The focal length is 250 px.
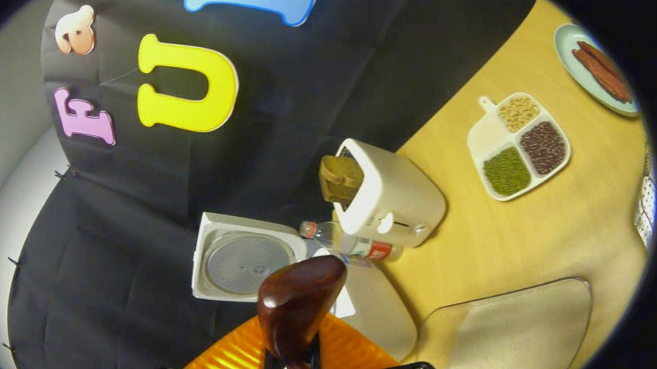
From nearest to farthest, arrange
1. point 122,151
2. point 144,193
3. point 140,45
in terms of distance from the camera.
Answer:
1. point 140,45
2. point 122,151
3. point 144,193

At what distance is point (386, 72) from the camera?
50.2cm

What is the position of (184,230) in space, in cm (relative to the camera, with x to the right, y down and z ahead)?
(-63.7, 22.4, 93.2)

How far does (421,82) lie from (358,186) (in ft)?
1.14

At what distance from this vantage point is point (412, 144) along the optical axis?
0.59 meters

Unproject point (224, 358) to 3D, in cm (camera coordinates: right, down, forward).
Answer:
(-4.0, 8.3, 7.0)

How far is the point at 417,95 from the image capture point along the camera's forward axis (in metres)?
0.54

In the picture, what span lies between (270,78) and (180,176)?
1.640ft

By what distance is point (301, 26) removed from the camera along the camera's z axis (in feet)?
1.37

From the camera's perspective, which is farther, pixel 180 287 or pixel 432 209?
pixel 180 287

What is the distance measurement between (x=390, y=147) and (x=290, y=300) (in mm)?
650

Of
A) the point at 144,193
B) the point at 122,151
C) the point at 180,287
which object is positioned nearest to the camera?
the point at 122,151

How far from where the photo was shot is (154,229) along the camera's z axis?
0.91 m

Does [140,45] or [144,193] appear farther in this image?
[144,193]

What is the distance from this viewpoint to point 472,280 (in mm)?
312

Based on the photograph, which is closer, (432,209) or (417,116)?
(432,209)

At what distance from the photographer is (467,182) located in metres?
0.39

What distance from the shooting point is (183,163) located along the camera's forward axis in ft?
2.28

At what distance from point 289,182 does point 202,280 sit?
0.44 metres

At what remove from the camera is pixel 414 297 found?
0.41m

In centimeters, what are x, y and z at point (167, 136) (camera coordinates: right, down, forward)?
(-47.8, -18.0, 61.3)

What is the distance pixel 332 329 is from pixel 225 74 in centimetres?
59.2

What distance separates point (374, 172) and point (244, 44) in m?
0.42
